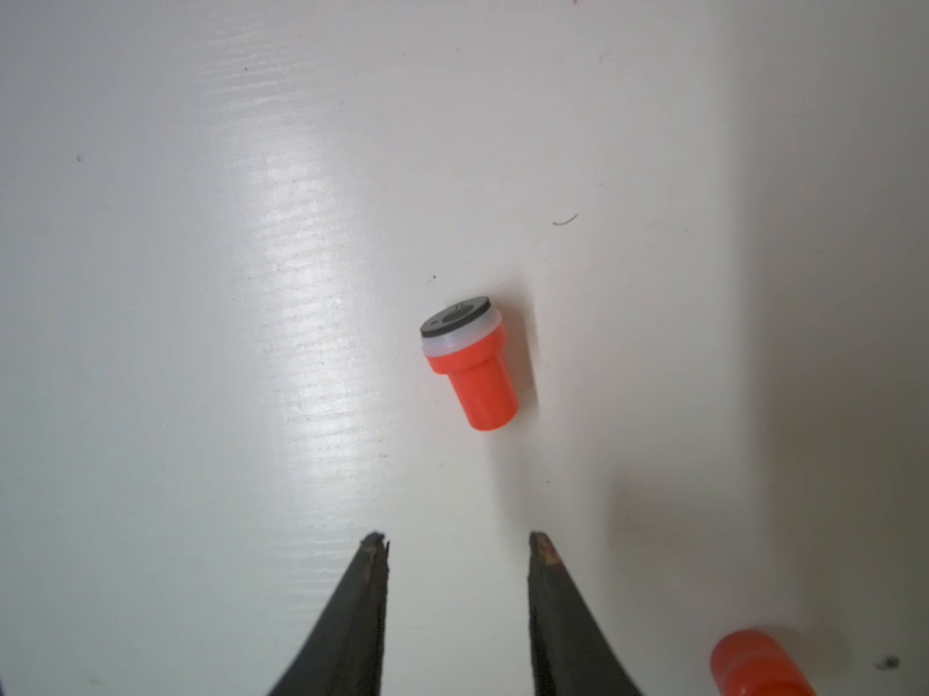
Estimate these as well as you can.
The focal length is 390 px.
[INFO] lateral correction for the open stamp seen at column 470, row 364: right 0.3 centimeters
[INFO] forward gap from the fingertips along the gripper's pointing direction to the open stamp seen at column 470, row 364: 3.9 centimeters
